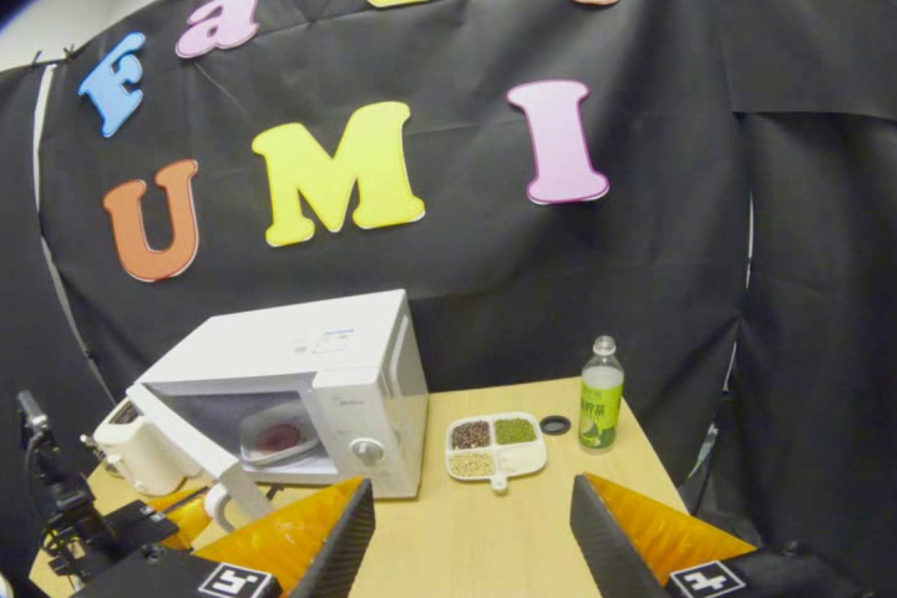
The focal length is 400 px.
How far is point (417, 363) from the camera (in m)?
0.708
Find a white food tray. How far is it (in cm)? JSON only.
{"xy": [517, 459], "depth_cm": 57.8}
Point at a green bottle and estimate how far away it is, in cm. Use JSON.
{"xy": [599, 374], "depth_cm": 51.7}
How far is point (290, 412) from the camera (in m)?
0.703
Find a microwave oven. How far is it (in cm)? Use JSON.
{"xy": [300, 378], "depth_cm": 46.5}
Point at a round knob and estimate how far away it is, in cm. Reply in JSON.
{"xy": [368, 449], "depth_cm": 47.0}
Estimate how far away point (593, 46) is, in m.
0.588
